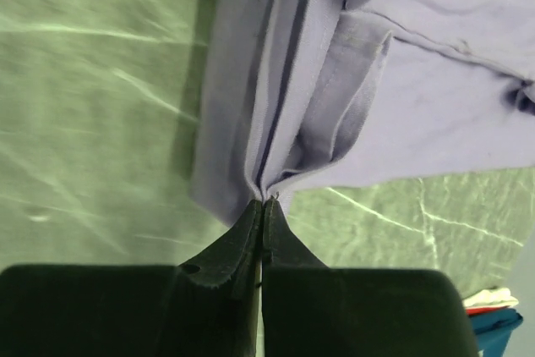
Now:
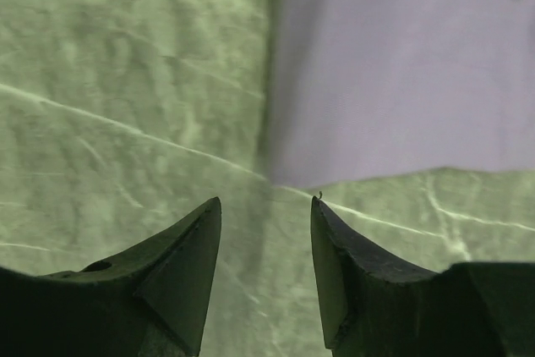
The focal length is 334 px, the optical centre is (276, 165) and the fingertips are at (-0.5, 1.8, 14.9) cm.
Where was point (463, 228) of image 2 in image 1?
[435, 226]
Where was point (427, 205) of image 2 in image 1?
[418, 210]
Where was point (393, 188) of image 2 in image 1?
[401, 196]
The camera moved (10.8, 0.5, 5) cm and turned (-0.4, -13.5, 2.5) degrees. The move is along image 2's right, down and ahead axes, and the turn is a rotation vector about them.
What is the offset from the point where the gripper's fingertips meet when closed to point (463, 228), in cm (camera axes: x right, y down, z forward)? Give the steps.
Same point in image 1: (435, 226)
Lens distortion: small
Without the rotation = (435, 226) rotated by (0.4, 13.5, -2.5) degrees = (549, 223)
Parallax in x = 549 - 463 = 86 px
Pixels from centre = 549 - 276 = 273 px
Depth = (focal length * move right - pixels from centre * move ahead) / parallax = (334 * 10.8 - 273 * 5) / 86 = (3607.2 - 1365) / 86 = 2242.2 / 86 = 26.1 cm
Right of the camera ≈ 14.8 cm
Down from the camera ≈ 5.0 cm
Offset = (right, down, depth) - fingertips = (14.8, 5.0, 26.1) - (-0.5, 1.8, 14.9) = (15.3, 3.2, 11.2) cm
Between the fingers? no
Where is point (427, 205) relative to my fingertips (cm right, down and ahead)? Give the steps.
Same point in image 1: (418, 210)
Lens distortion: small
Without the rotation = (418, 210) rotated by (0.4, 13.5, -2.5) degrees = (525, 205)
Parallax in x = 525 - 427 = 98 px
Pixels from centre = 525 - 276 = 249 px
Depth = (focal length * move right - pixels from centre * move ahead) / parallax = (334 * 10.8 - 249 * 5) / 98 = (3607.2 - 1245) / 98 = 2362.2 / 98 = 24.1 cm
Right of the camera = (x - centre x) * depth / focal length = (427 - 276) * 24.1 / 334 = 10.9 cm
Down from the camera = (y - centre y) * depth / focal length = (205 - 165) * 24.1 / 334 = 2.9 cm
Offset = (right, down, depth) - fingertips = (10.9, 2.9, 24.1) - (-0.5, 1.8, 14.9) = (11.4, 1.1, 9.2) cm
Between the fingers? no
